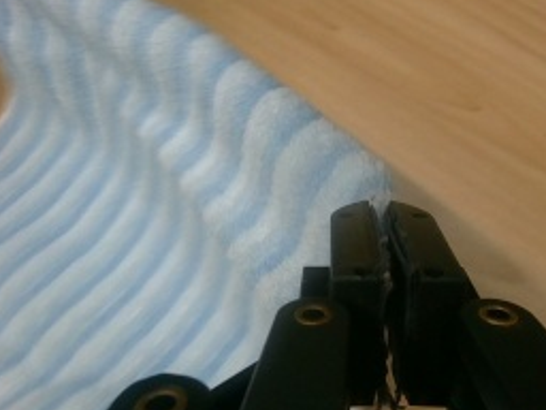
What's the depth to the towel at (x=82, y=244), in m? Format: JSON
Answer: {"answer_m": 0.247}
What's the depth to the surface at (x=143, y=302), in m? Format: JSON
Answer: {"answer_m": 0.225}
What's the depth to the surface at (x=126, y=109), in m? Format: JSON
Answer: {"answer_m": 0.239}
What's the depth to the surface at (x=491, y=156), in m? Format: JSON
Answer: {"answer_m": 0.219}
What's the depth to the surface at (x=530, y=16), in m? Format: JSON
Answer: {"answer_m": 0.250}
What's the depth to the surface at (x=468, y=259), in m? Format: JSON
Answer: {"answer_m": 0.200}
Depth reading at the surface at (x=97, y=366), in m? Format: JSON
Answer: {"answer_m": 0.217}
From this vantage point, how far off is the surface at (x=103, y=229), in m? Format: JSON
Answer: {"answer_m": 0.248}
